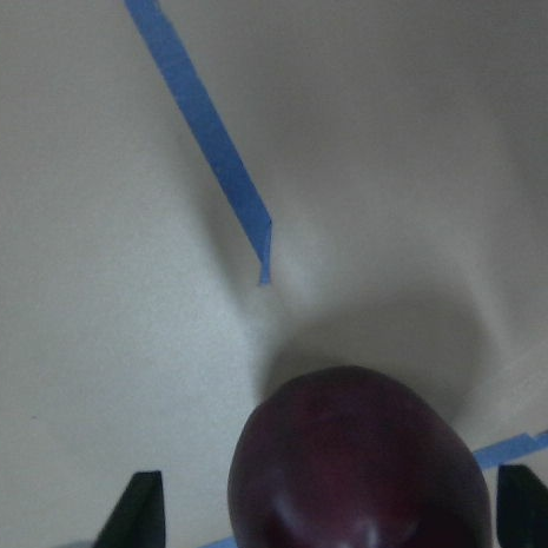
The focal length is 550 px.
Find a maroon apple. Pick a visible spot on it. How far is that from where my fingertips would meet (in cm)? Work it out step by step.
Where the fingertips would meet: at (326, 480), depth ~ 16.0 cm
Maroon apple: at (350, 474), depth ~ 15.0 cm
Forward = object depth - fingertip depth = 15.0 - 16.0 = -1.0 cm
Right of the fingertips ~ 0.6 cm
Down from the fingertips ~ -0.5 cm
Distance = sqrt(forward**2 + right**2 + down**2) = sqrt((-1.0)**2 + 0.6**2 + (-0.5)**2) = 1.3 cm
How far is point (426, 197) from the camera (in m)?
0.172
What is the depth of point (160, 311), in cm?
19.2
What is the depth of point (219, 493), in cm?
22.0
